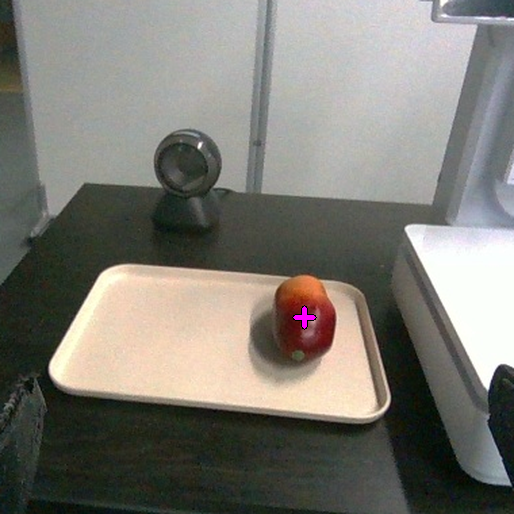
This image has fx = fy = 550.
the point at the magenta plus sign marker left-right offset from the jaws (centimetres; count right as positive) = +7
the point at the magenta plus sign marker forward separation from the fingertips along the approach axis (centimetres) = 33
